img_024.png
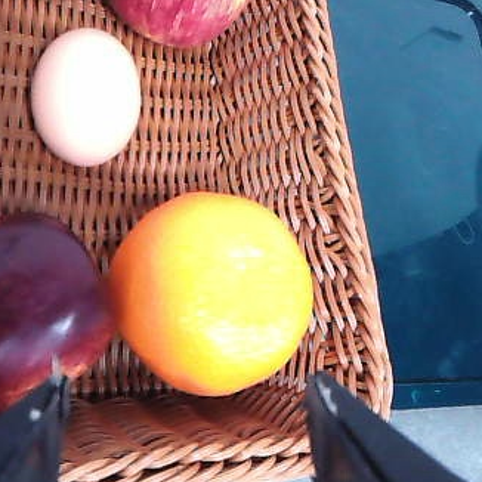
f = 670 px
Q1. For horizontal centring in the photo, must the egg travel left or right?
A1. Right.

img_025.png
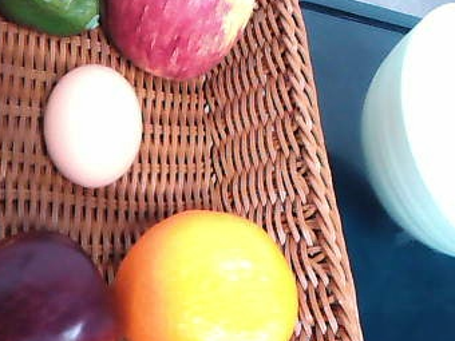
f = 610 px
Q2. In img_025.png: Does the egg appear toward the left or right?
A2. Left.

